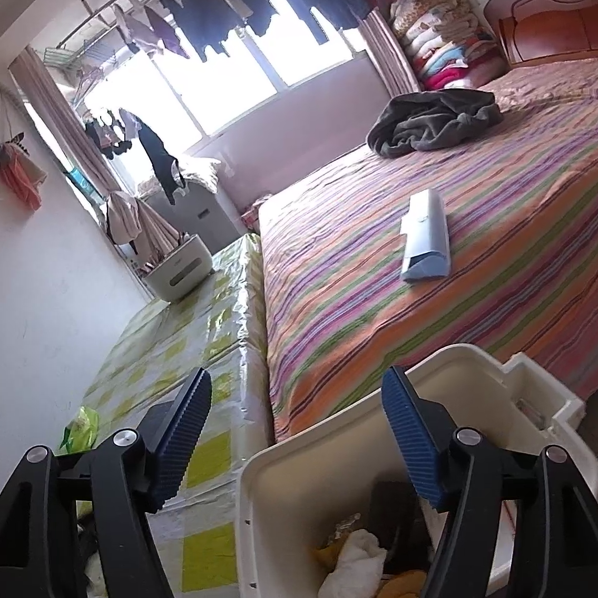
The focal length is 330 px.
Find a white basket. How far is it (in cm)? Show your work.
Position in the image: (180, 268)
Edge pixels: (155, 296), (207, 248)
Size in pixels = √((207 − 155)² + (296 − 248)²) = 71 px
Actual size ≈ 20.1 cm
Distance = focal length × actual size ÷ size in pixels = 330 × 20.1 ÷ 71 = 93.4 cm
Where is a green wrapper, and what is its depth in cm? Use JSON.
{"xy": [82, 426], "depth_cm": 44.3}
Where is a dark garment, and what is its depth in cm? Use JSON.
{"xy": [435, 120], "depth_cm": 67.8}
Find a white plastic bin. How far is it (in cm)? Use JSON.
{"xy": [546, 402], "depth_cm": 14.5}
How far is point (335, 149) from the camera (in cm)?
258.0
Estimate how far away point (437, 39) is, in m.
1.63
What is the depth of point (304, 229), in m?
0.73
